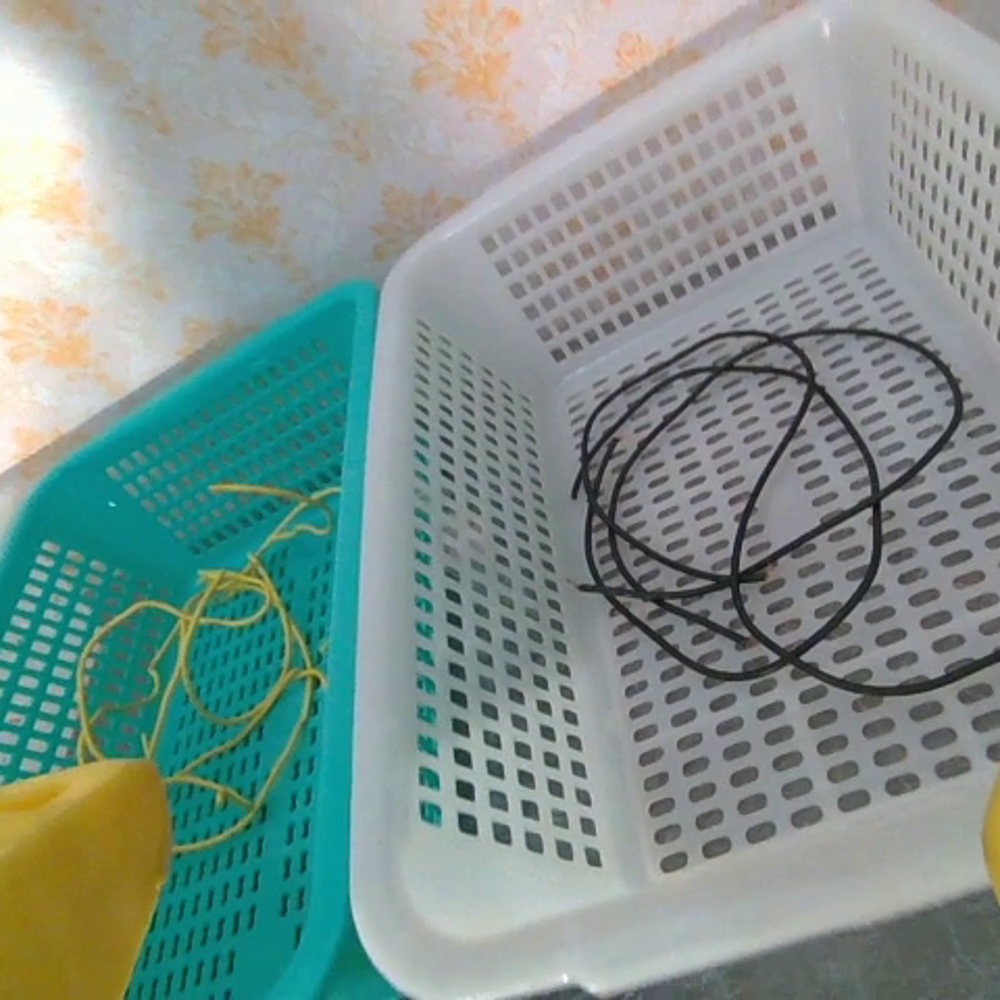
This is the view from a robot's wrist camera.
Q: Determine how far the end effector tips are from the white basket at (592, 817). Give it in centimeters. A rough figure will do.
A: 20
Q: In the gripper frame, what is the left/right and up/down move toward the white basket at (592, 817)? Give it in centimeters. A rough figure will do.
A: 1 to the right, 15 down
